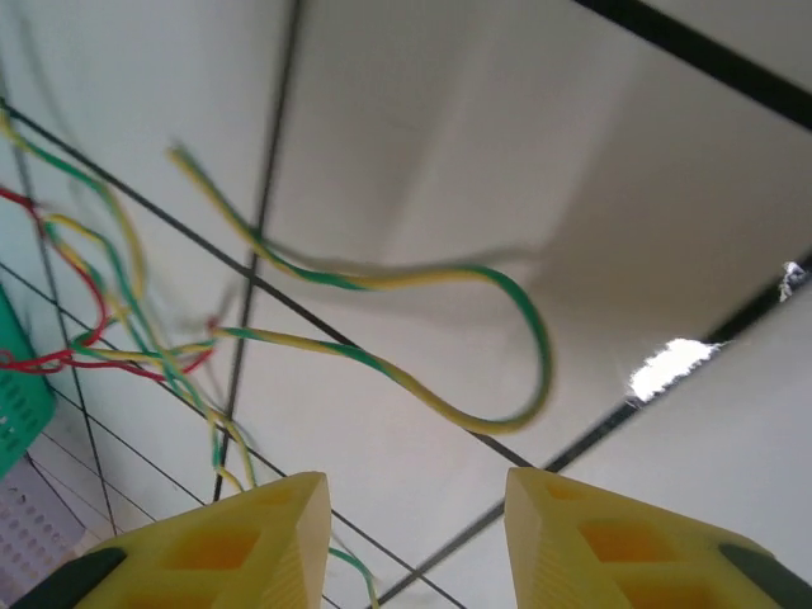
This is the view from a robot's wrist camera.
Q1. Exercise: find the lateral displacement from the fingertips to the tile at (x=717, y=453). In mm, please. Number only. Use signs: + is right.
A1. +64

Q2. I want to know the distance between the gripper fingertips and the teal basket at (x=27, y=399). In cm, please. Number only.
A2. 28.9

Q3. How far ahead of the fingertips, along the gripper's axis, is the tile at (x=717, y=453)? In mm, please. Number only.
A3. 13

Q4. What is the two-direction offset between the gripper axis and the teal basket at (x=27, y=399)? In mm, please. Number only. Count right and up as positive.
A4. [-218, -99]

